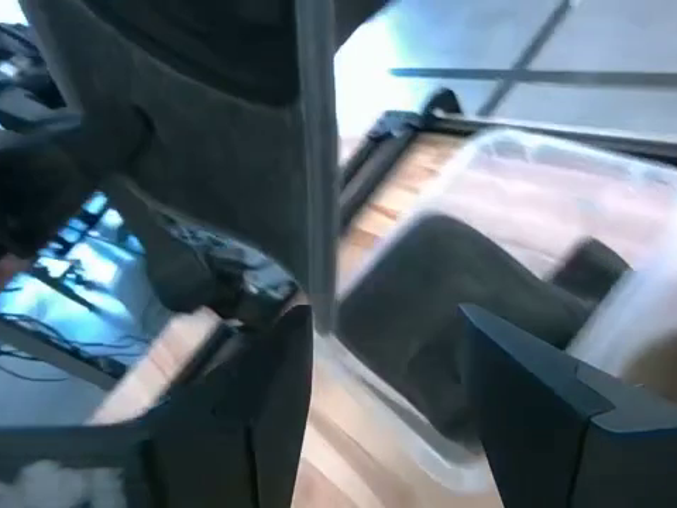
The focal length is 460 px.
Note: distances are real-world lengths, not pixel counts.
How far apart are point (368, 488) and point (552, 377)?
0.414 meters

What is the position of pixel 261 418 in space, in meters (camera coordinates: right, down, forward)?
(-0.010, 0.022, 0.062)

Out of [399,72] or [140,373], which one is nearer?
[140,373]

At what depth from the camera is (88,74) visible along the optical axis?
192 millimetres

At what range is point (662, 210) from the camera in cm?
44.1

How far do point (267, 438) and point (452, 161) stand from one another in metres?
0.612

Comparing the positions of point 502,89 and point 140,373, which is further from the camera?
point 502,89

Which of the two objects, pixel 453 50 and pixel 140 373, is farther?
pixel 453 50

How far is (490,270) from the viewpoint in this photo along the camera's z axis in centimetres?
33.2

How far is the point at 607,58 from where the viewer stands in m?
1.658

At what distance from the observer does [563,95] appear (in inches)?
65.50

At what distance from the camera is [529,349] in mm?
80

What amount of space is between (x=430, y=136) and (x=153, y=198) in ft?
1.767

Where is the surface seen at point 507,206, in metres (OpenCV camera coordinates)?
(0.200, -0.056, 0.538)

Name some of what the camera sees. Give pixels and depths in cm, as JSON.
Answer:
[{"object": "hat", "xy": [212, 141], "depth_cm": 19.0}]

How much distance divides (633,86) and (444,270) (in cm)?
161.9

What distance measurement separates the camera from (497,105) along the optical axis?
5.949 ft

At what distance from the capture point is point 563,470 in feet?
0.209
